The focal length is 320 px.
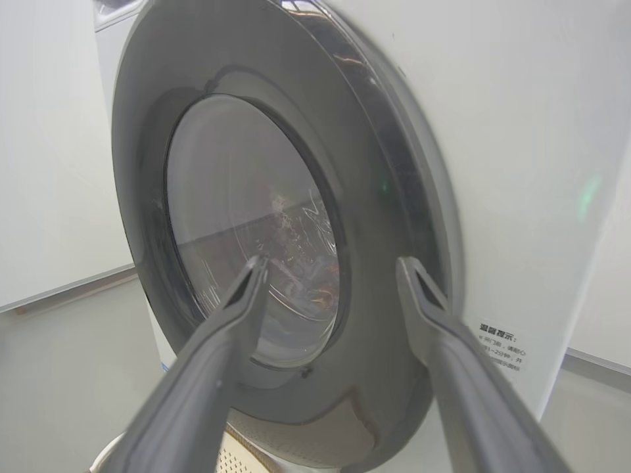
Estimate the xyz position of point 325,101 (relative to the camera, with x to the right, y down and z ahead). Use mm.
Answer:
(5, -73, 176)

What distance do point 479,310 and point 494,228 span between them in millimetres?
49

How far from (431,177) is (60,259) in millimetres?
1323

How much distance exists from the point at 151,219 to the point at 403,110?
350 millimetres

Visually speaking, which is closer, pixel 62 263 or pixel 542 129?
pixel 542 129

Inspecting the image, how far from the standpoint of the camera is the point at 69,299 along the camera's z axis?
109.9 cm

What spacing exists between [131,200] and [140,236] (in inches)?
1.89

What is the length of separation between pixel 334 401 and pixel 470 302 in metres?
0.13

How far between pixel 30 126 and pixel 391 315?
48.99 inches

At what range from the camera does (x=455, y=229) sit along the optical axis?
0.580ft

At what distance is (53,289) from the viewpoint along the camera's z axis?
1.11 meters

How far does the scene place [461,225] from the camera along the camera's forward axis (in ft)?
0.58

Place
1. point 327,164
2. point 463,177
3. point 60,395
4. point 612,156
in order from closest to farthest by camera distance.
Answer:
1. point 612,156
2. point 463,177
3. point 327,164
4. point 60,395

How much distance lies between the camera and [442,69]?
0.16 metres

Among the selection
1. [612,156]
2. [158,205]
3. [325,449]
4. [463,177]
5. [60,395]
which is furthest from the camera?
[60,395]

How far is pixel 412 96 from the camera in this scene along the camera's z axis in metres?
0.17

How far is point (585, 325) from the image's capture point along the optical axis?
0.68 meters

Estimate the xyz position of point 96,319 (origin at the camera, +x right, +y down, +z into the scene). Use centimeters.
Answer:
(-66.2, 25.1, 98.0)

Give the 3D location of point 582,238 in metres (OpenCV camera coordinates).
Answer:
(0.122, 0.001, 0.145)

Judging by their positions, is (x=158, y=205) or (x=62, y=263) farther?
(x=62, y=263)

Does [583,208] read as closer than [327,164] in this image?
Yes

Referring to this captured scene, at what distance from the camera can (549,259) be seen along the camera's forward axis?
6.13 inches

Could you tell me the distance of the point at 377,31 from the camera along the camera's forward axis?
0.557 ft
